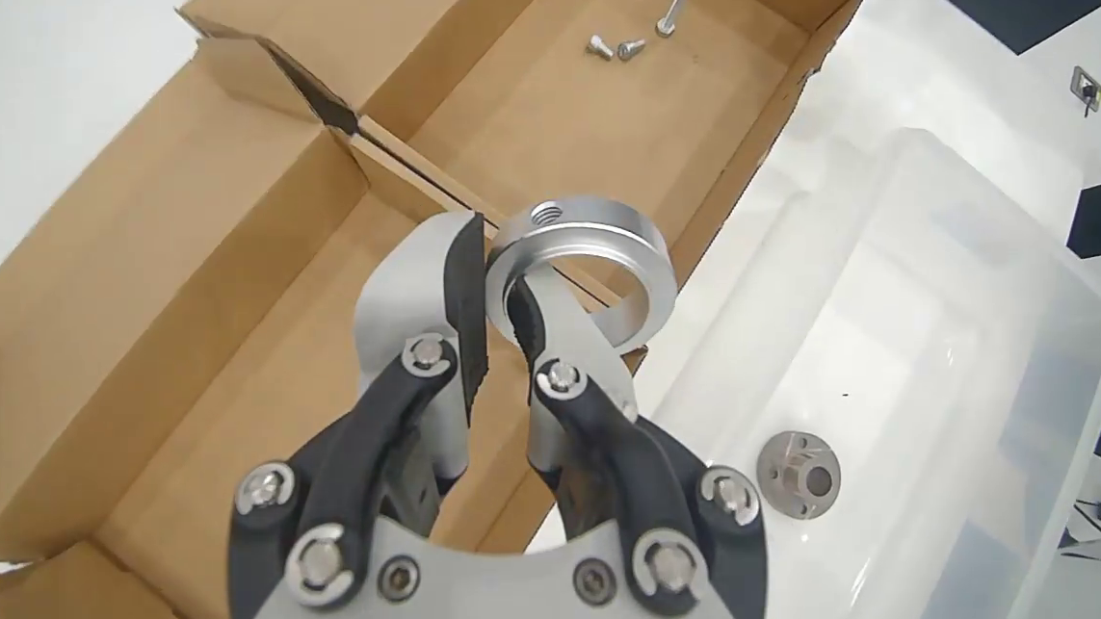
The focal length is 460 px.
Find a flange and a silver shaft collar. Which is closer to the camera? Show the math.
Flange: pixel (800, 473), depth ≈ 28.2 cm
Silver shaft collar: pixel (582, 245), depth ≈ 12.2 cm
Compare the depths: 12.2 < 28.2
Closer to the camera: silver shaft collar
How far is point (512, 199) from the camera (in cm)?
33.2
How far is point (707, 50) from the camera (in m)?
0.367
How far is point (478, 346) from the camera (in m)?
0.116
